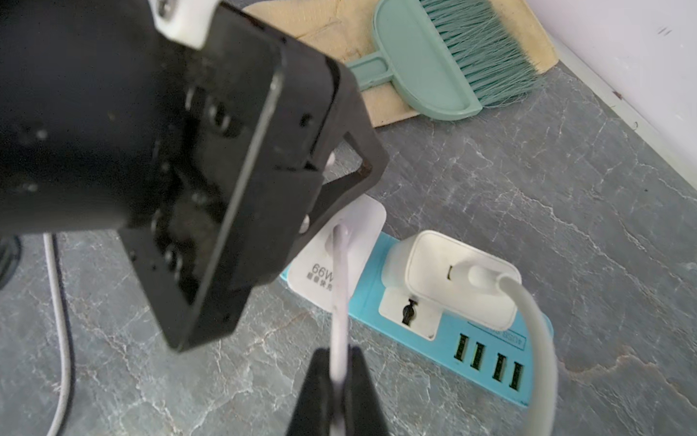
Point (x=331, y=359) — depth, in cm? 8.9 cm
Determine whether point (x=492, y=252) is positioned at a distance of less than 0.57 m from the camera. yes
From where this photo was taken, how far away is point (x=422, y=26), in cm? 25.3 cm
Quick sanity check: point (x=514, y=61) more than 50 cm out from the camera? no
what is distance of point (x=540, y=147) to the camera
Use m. 0.251 m
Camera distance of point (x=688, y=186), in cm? 25.7 cm
